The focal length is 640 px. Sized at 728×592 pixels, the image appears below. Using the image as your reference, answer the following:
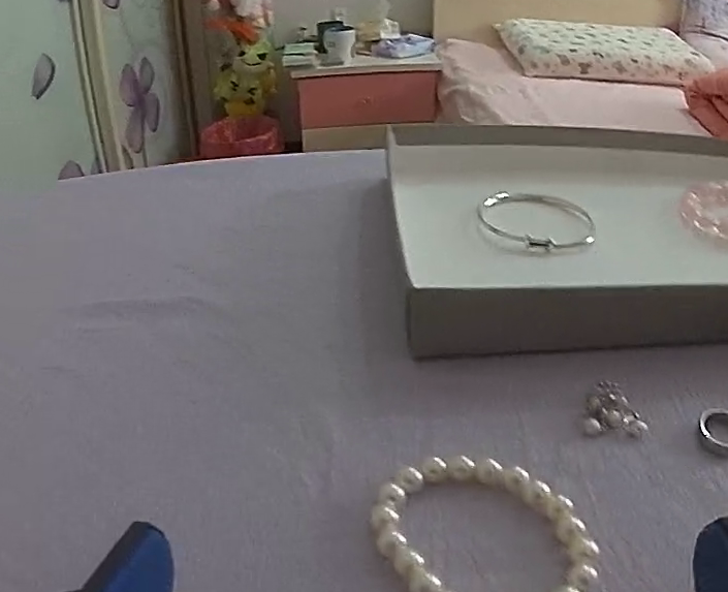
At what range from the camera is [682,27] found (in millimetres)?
2003

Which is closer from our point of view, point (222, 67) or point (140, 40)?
point (140, 40)

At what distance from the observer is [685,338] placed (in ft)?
0.85

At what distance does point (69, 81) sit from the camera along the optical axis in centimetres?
124.4

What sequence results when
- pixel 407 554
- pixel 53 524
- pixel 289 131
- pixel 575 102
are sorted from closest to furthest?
pixel 407 554, pixel 53 524, pixel 575 102, pixel 289 131

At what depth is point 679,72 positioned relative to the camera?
1.73 meters

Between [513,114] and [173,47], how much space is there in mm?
1225

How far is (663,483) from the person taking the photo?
0.659 feet

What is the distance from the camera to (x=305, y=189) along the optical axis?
16.51 inches

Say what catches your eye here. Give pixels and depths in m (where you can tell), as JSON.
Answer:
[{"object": "lilac worktop", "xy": [126, 349], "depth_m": 0.284}, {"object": "white pearl bracelet", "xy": [485, 544]}]

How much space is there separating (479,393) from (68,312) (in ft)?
0.71

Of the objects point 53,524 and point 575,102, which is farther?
point 575,102

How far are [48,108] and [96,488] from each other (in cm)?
118.4

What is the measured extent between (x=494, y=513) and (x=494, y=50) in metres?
2.09

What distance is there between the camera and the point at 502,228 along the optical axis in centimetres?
35.7

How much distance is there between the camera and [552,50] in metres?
1.74

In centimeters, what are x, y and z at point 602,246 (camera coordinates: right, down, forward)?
(13.3, -3.0, 33.9)

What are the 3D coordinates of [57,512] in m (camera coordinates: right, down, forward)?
(-0.115, 0.076, 0.205)
